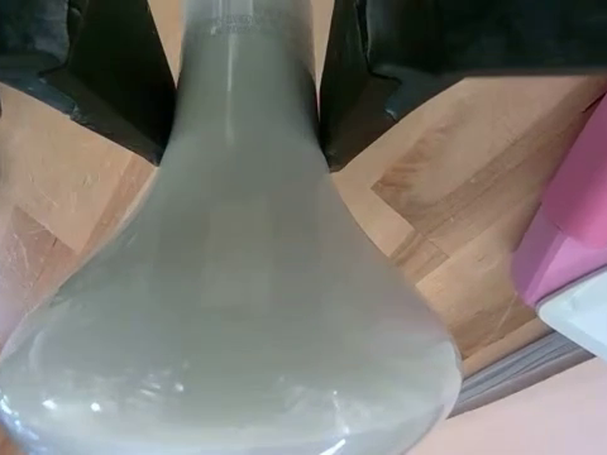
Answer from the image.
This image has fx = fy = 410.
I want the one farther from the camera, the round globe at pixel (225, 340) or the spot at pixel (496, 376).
The spot at pixel (496, 376).

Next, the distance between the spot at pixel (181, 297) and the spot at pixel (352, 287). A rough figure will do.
Approximately 0.03 m.

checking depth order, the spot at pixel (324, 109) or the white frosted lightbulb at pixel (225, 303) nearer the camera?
The white frosted lightbulb at pixel (225, 303).

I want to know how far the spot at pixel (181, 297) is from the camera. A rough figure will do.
Approximately 0.06 m.

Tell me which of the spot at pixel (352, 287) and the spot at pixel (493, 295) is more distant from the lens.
The spot at pixel (493, 295).

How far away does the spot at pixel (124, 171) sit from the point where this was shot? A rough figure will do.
Approximately 0.19 m.

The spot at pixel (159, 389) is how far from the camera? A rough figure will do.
Approximately 0.06 m.

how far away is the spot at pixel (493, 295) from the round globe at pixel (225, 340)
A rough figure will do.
Approximately 0.14 m.

